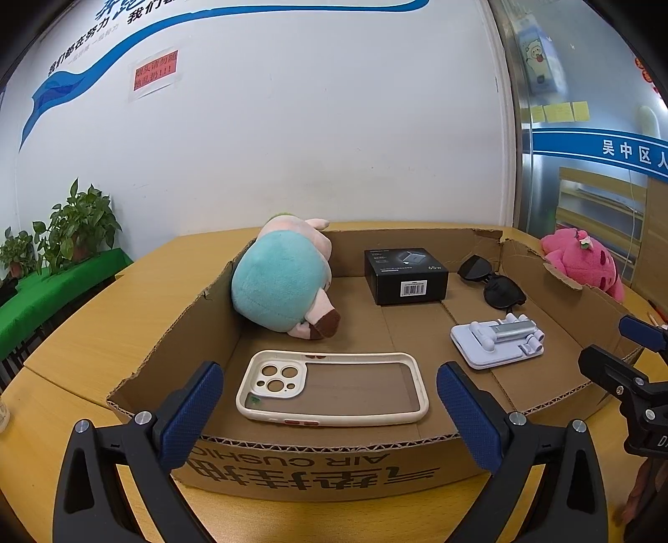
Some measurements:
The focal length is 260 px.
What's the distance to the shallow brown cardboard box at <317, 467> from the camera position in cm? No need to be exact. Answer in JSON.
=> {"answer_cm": 9}
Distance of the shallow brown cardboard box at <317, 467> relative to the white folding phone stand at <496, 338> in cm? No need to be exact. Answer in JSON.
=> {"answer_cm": 22}
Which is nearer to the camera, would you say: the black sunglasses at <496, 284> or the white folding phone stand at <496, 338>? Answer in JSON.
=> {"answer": "white folding phone stand"}
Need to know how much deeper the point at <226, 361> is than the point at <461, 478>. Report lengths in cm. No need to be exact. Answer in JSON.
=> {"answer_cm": 12}
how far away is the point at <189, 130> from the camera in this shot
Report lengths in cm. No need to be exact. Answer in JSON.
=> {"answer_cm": 70}
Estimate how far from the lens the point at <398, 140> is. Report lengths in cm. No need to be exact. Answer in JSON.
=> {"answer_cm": 76}
